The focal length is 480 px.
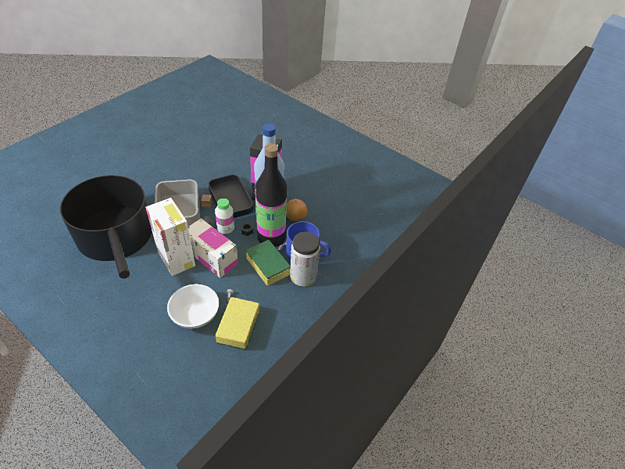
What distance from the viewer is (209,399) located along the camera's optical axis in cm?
99.6

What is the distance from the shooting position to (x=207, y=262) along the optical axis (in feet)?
3.947

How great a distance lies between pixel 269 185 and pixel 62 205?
0.521m

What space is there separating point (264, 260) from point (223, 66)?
1026mm

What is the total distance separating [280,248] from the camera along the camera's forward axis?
1.272m

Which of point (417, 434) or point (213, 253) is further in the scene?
point (417, 434)

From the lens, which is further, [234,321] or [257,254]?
[257,254]

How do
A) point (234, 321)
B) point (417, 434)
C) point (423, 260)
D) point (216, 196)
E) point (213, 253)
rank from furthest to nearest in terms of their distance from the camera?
point (417, 434)
point (216, 196)
point (213, 253)
point (234, 321)
point (423, 260)

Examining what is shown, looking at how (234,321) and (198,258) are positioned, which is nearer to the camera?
(234,321)

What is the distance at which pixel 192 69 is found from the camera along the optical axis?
186.3 centimetres

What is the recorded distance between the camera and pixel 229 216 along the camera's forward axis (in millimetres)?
1264

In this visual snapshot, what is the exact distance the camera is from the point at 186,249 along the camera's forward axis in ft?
3.824

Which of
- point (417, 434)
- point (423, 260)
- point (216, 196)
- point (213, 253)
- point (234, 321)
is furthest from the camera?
point (417, 434)

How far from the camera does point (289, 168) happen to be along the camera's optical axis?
1.504 meters

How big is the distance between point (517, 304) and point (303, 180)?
4.395 ft

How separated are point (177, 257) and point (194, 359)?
0.830ft

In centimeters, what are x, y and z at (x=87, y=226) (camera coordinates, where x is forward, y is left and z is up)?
(128.8, 60.1, 2.2)

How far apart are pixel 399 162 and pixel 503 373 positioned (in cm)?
105.3

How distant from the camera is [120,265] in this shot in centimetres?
103.7

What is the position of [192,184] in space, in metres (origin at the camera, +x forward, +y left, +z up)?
(1.370, 0.341, 0.141)

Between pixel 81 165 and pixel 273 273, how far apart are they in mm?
727

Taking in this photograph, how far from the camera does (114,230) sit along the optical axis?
1139 mm

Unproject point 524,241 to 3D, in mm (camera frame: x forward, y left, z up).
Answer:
(2511, -1106, -39)
